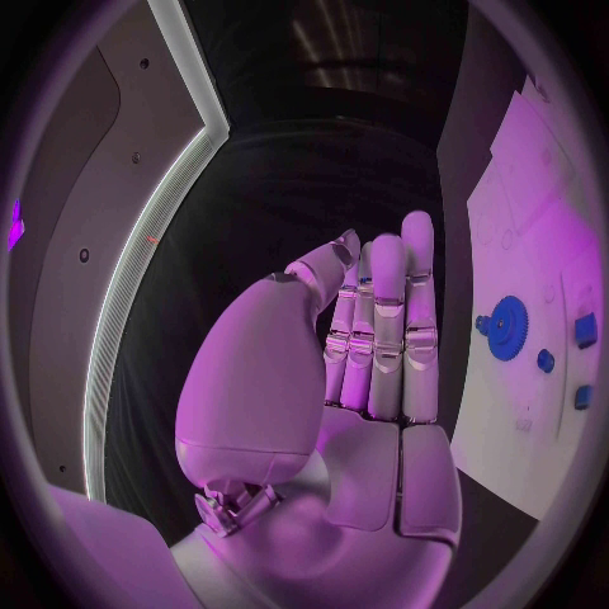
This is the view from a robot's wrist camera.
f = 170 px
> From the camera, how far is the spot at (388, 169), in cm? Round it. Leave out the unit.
61
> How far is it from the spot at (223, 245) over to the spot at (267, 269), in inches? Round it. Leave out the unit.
11
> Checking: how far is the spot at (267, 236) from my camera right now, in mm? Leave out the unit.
674
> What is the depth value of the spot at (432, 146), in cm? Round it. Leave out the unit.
58
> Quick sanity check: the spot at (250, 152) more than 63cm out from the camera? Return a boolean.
True
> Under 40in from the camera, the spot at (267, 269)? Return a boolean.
True
